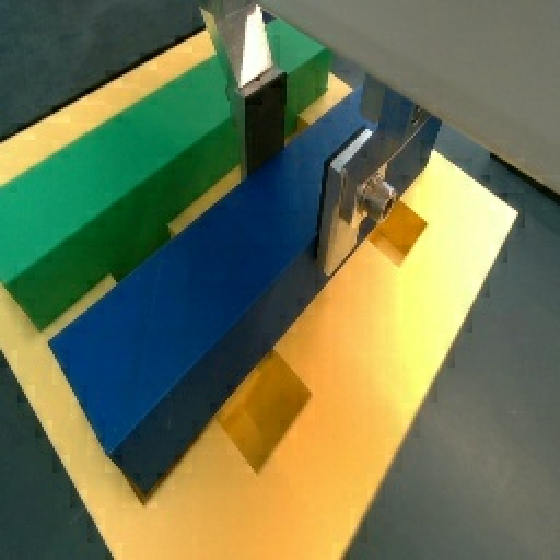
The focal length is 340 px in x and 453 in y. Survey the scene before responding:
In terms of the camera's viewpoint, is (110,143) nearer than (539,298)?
Yes

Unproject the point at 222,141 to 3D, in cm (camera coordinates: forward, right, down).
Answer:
(17.5, -2.6, -5.4)

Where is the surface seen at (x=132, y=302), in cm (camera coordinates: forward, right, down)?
(11.2, -4.6, 0.5)

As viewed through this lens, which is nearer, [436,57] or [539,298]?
[436,57]

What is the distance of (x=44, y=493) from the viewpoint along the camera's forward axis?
6.50 inches

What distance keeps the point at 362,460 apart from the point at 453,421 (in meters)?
0.097

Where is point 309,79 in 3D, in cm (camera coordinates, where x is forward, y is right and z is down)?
(21.1, 2.2, -9.4)

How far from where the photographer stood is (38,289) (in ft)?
0.437

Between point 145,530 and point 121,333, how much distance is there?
0.052 m

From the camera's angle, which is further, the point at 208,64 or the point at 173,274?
the point at 208,64

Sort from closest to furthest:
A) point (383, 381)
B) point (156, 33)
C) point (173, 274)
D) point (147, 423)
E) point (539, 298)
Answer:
point (147, 423)
point (173, 274)
point (383, 381)
point (539, 298)
point (156, 33)

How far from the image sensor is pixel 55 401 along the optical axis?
132 mm

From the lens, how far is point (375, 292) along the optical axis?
16.5 centimetres

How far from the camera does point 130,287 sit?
0.114 meters

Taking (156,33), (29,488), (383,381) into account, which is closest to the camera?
(383,381)

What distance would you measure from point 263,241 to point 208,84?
0.093 meters

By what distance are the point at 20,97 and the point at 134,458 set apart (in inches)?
10.54

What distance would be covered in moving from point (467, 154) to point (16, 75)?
1.227ft

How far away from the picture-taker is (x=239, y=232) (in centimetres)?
12.8

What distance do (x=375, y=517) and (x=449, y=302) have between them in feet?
0.291

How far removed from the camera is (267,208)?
0.135 meters

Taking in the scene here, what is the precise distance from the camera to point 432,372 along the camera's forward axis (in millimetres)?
149

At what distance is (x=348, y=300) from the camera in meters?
0.161
